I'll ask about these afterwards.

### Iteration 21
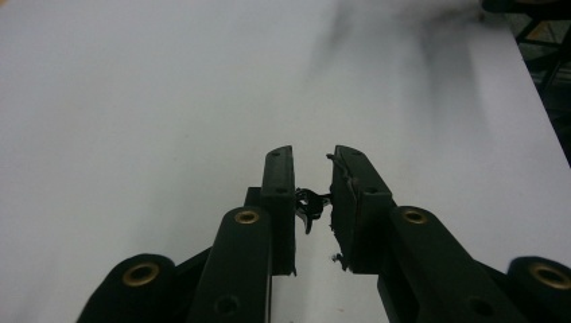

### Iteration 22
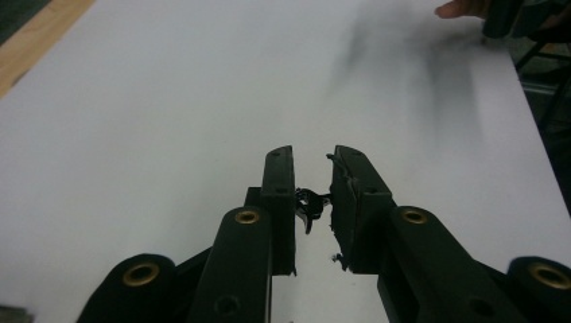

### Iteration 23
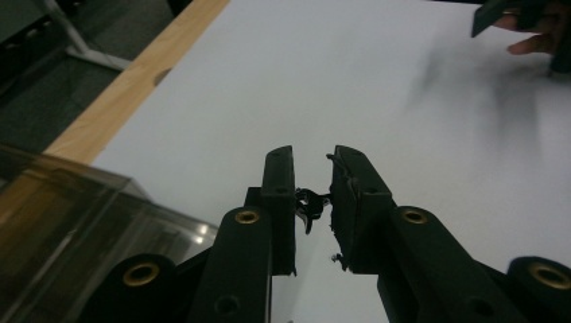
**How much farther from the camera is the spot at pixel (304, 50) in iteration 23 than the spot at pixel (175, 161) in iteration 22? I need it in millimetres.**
171

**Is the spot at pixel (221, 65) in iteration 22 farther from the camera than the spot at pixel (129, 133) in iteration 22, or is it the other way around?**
spot at pixel (221, 65) in iteration 22

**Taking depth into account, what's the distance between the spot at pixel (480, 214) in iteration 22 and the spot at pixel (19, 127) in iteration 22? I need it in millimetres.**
398

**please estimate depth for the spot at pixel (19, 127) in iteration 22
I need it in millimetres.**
271

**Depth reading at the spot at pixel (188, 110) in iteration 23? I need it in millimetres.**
369

